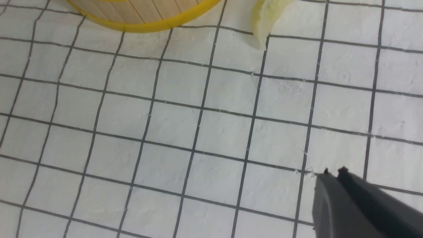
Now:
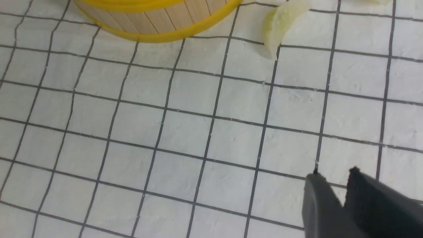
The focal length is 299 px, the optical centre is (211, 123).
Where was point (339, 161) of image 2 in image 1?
[328, 152]
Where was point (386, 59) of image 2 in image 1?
[375, 49]
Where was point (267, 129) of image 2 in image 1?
[256, 120]
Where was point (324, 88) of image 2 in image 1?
[313, 78]
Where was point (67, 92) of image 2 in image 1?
[51, 83]
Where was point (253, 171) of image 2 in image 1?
[242, 162]
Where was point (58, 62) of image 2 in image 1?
[42, 52]
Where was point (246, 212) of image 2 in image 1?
[234, 204]
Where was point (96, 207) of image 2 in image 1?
[82, 201]
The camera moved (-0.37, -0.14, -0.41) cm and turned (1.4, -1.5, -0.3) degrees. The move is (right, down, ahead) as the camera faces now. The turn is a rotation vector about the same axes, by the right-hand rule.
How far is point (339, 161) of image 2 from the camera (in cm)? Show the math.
In image 1: (328, 152)
Lens distortion: small
Without the rotation = (328, 152) rotated by (-1.4, 1.5, 0.3) degrees = (337, 160)
Disparity in x = 337 - 339 = -2 px, too small to triangulate
Depth ~ 25.3 cm
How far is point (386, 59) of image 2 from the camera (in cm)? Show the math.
In image 1: (375, 49)
Lens distortion: small
Without the rotation = (375, 49) rotated by (-1.4, 1.5, 0.3) degrees = (385, 57)
Disparity in y = 57 - 59 = -2 px, too small to triangulate
Depth ~ 26.5 cm
